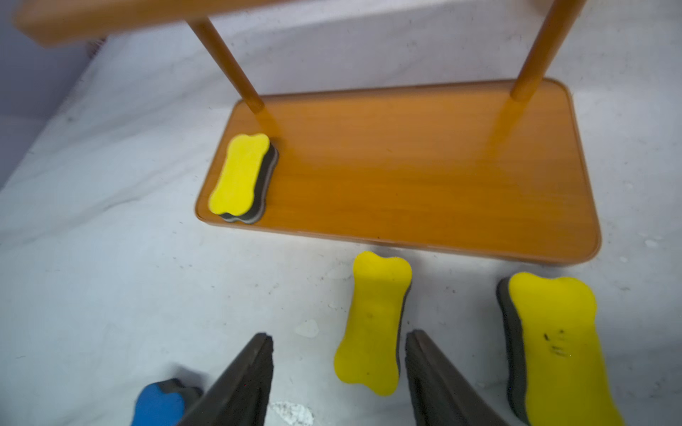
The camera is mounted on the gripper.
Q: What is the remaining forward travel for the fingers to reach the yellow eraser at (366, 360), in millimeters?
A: Projected onto the approach axis, the distance from the fingertips to the yellow eraser at (366, 360) comes to 23 millimeters.
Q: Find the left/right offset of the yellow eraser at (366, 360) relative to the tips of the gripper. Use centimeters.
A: The left/right displacement of the yellow eraser at (366, 360) relative to the tool tip is 1.6 centimeters to the right.
